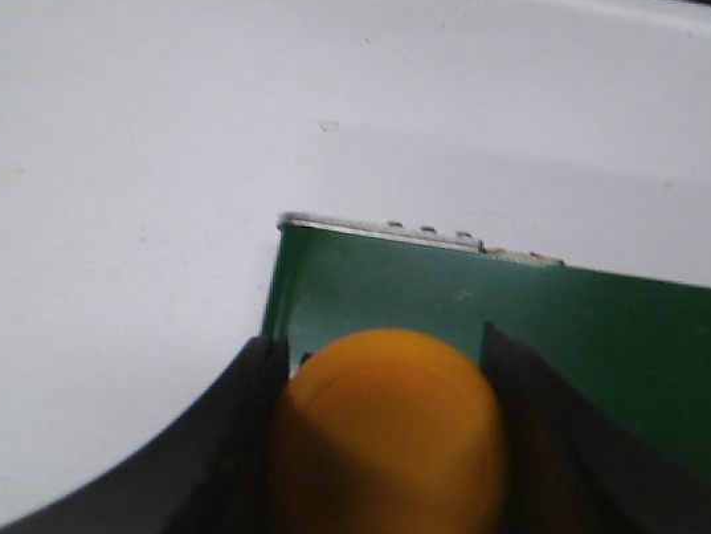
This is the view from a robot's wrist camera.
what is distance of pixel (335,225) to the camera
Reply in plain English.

Measured from the camera, pixel (335,225) is 9.8 in away.

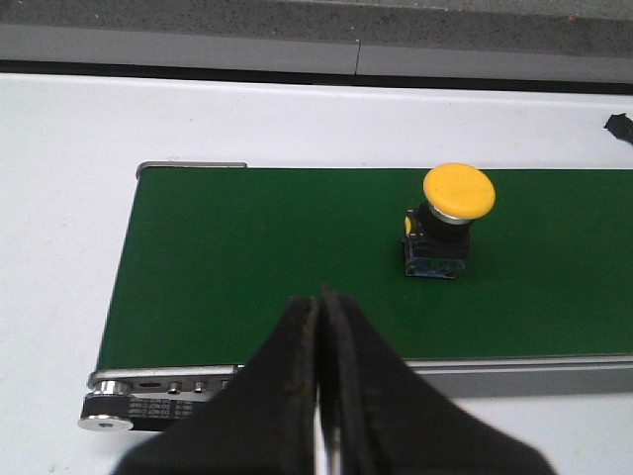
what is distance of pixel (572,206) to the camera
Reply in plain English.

Measured from the camera, pixel (572,206) is 14.1 in away.

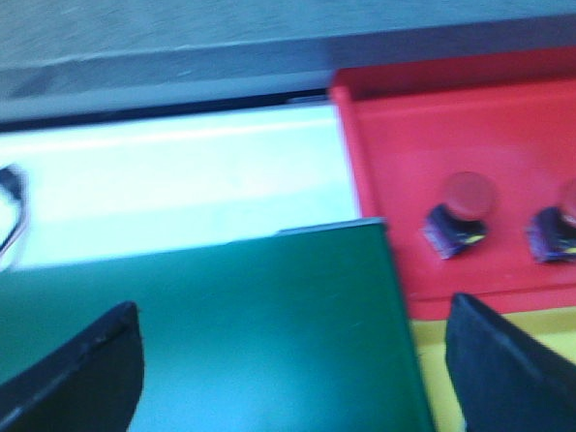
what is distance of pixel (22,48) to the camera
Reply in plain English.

Measured from the camera, pixel (22,48) is 15.2 in away.

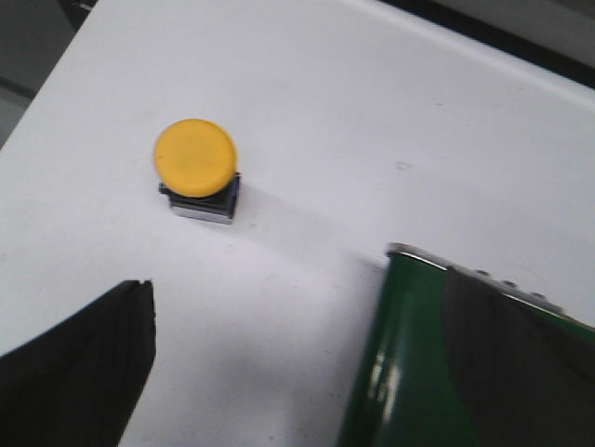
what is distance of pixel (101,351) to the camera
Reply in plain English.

Measured from the camera, pixel (101,351) is 3.3 in away.

